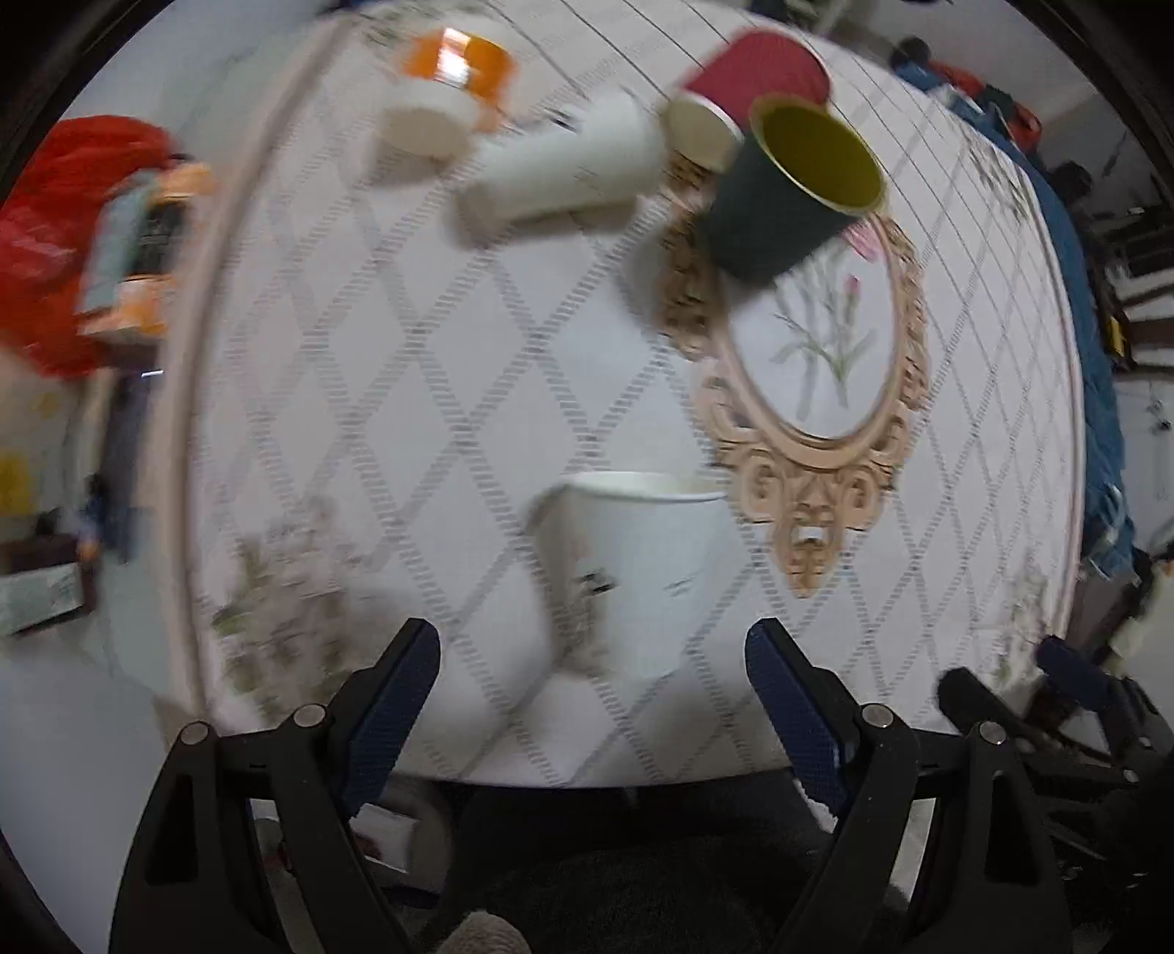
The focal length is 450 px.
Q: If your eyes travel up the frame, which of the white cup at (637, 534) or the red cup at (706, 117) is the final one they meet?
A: the red cup
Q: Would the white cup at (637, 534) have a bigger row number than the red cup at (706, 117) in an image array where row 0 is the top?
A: yes
